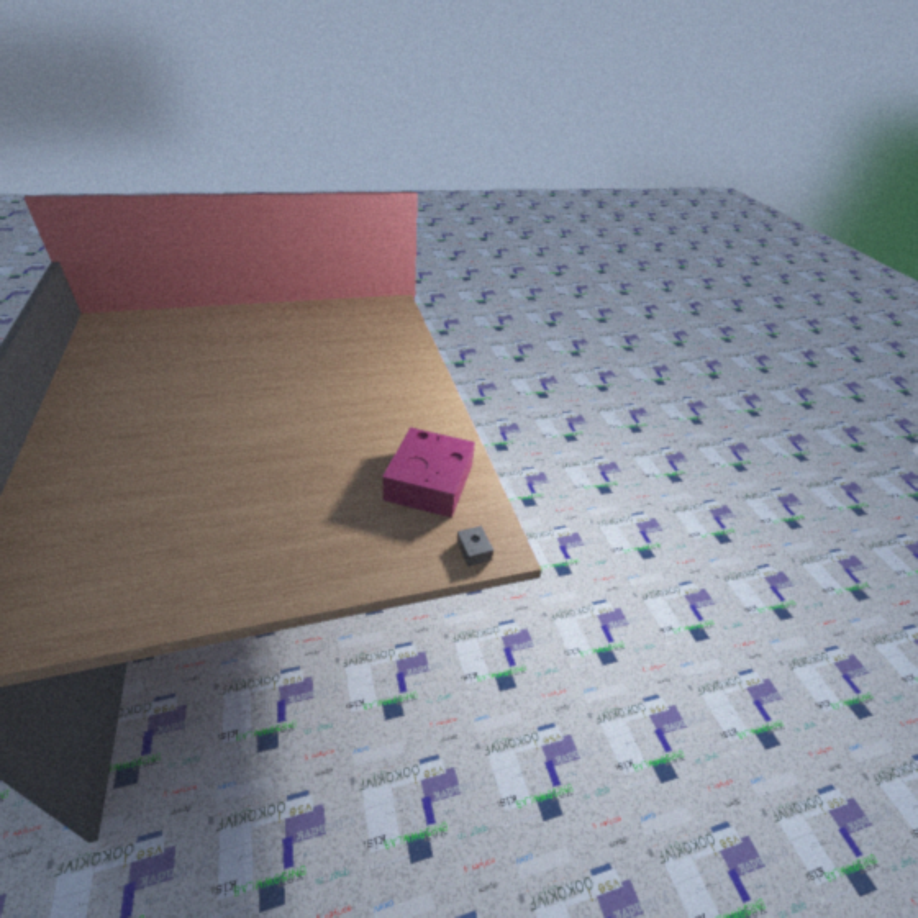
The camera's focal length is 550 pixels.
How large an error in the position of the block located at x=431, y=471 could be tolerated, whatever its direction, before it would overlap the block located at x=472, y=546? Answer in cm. 6.0
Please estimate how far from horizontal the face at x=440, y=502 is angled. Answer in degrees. 90
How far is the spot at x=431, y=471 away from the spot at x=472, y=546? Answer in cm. 18.6
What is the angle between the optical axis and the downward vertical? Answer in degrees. 48
